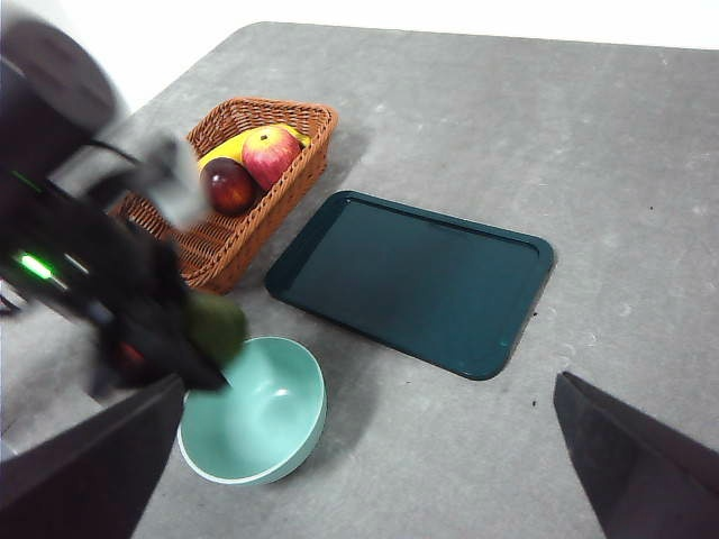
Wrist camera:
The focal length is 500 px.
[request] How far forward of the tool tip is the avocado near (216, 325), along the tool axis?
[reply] Approximately 20cm
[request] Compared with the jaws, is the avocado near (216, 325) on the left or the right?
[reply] Left
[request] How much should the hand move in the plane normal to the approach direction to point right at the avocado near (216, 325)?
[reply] Left by 10cm / down by 9cm
